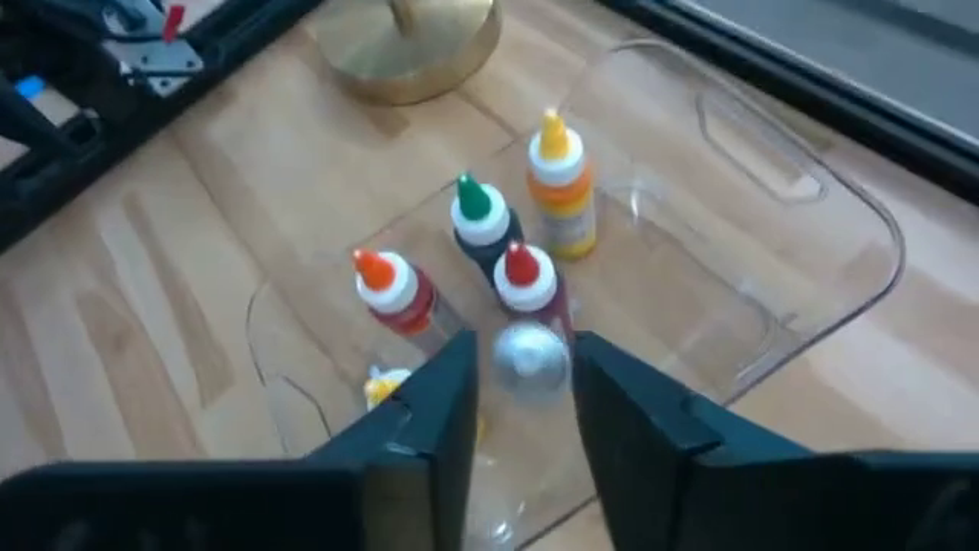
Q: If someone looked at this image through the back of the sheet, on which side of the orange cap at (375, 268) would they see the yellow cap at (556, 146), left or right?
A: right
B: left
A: B
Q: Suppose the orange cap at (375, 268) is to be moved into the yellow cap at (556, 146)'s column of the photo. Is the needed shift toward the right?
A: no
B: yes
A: B
